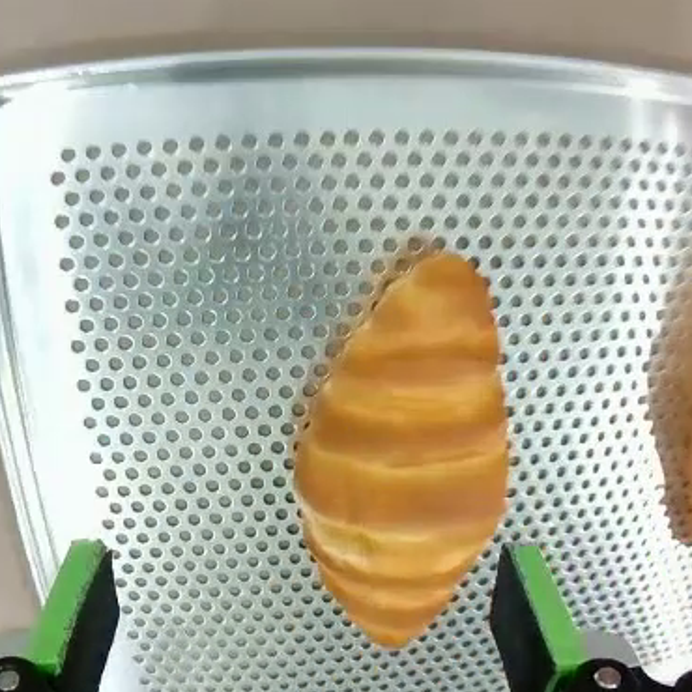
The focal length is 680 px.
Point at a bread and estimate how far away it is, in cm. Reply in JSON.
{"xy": [401, 453], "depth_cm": 19.6}
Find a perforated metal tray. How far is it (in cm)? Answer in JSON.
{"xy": [184, 225], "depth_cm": 20.8}
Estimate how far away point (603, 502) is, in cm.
25.9
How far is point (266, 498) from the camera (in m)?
0.246
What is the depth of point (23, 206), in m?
0.202
